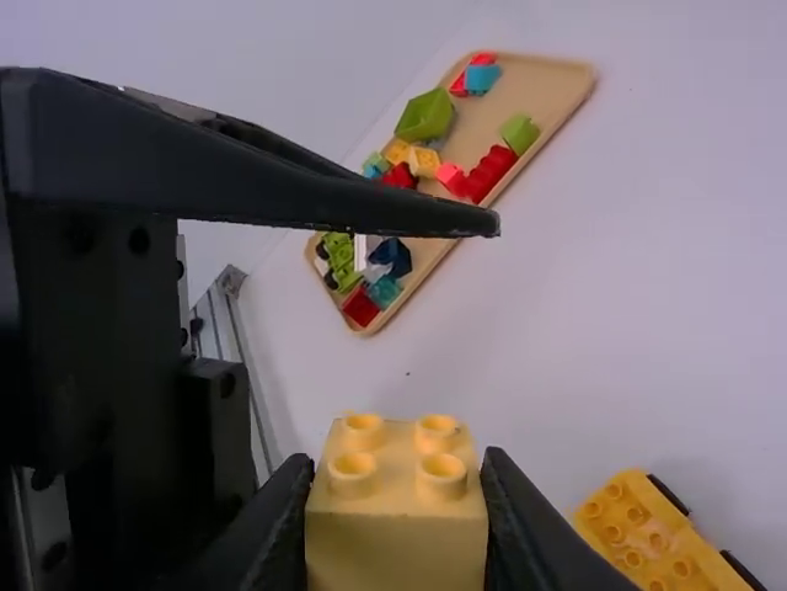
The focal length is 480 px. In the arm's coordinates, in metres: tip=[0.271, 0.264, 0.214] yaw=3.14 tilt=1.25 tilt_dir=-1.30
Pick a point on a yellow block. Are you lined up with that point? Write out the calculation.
Yellow block: pixel (396, 493)
Going straight down, the gripper lands at: (398, 478)
Error right in the picture: about 0.004 m
Error up in the picture: about -0.005 m
Picture right, in the arm's axes = (cos(yaw), sin(yaw)) = (cos(3.14), sin(3.14)) = (-1.000, 0.002)
Picture up, in the arm's axes = (-sin(yaw), cos(yaw)) = (-0.002, -1.000)
Move = error right * picture right + error up * picture up = 0.004 * (-1.000, 0.002) + (-0.005) * (-0.002, -1.000) = (-0.004, 0.005) m
Goal = tip + move = (0.271, 0.264) + (-0.004, 0.005) = (0.267, 0.269) m
Distance to move = sqrt((-0.004)^2 + 0.005^2) = 0.006 m
Lined up (within 0.02 m)? 0.006 < 0.02, so yes
